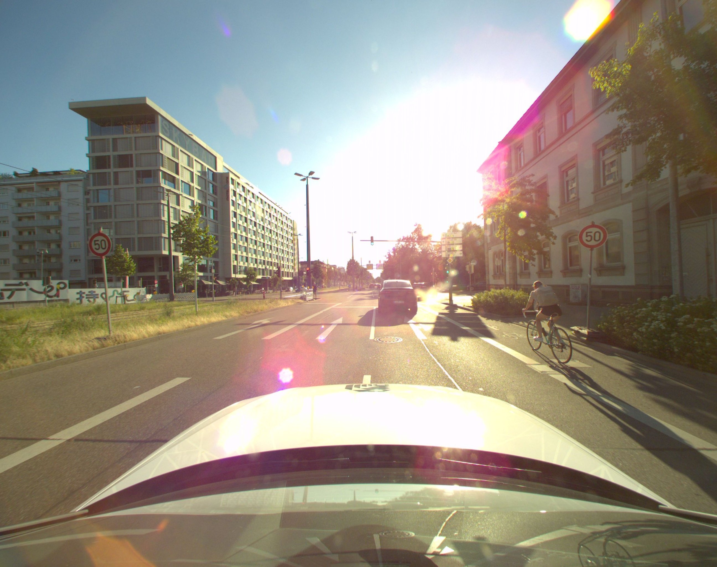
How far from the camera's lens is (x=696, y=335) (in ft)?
14.8

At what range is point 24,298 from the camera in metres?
26.0

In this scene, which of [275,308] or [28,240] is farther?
[28,240]

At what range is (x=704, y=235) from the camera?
29.4 ft

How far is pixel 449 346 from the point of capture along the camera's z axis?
6.57 metres

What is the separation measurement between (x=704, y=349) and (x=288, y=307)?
1755 centimetres

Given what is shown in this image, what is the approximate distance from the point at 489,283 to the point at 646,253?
14866mm

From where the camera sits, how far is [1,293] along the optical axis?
968 inches

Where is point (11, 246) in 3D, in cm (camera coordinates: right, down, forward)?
(-7434, -742, 5662)

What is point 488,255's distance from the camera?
994 inches

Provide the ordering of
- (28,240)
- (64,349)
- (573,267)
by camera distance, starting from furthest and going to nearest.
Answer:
(28,240) > (573,267) > (64,349)

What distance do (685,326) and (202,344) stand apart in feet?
33.5

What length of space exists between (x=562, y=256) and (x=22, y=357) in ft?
68.9

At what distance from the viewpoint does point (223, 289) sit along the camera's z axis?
69.0 m

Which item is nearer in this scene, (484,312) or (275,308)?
(484,312)

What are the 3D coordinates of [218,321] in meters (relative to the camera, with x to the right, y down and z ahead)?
(-5.81, 1.55, 10.73)

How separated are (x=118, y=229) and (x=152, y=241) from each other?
6826mm

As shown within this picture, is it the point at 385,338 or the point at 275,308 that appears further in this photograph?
the point at 275,308

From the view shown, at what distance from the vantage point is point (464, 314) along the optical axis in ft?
40.5

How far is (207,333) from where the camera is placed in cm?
858

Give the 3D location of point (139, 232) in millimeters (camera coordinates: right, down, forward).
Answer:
(-41520, -9088, 49632)

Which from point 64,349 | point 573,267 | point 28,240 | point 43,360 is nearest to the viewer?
point 43,360

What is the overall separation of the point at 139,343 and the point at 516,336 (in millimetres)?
10143
